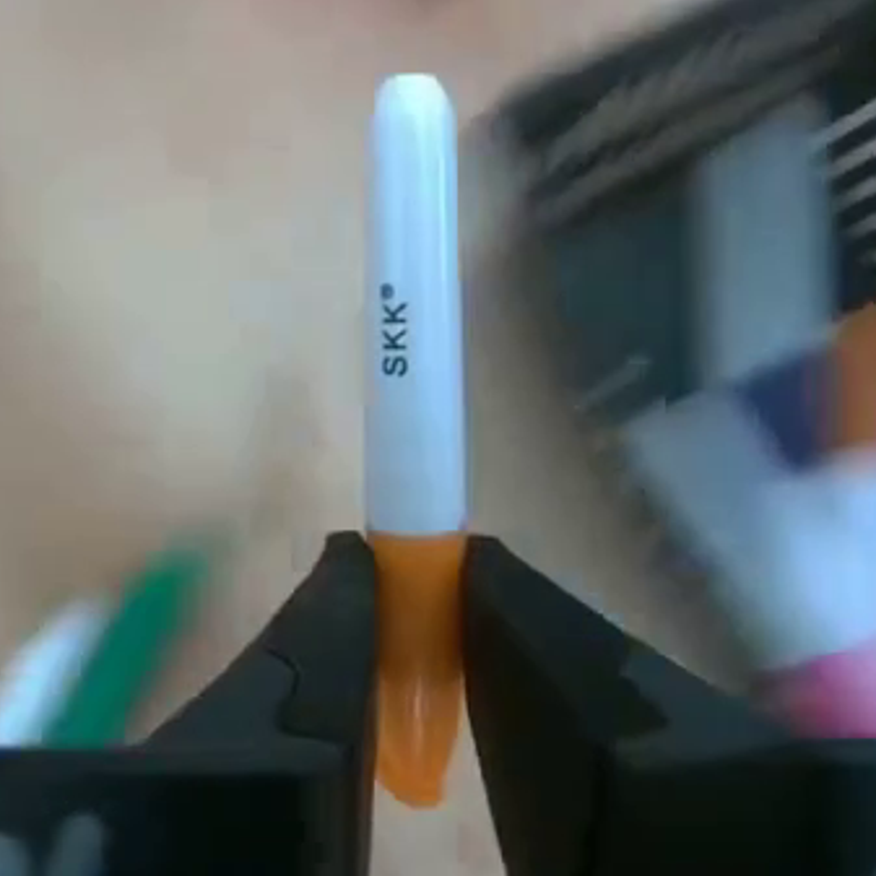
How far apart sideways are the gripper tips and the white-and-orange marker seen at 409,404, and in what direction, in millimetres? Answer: left by 2 mm
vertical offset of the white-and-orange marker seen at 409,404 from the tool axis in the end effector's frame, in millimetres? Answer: up by 23 mm
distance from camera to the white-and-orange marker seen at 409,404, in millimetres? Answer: 100 mm
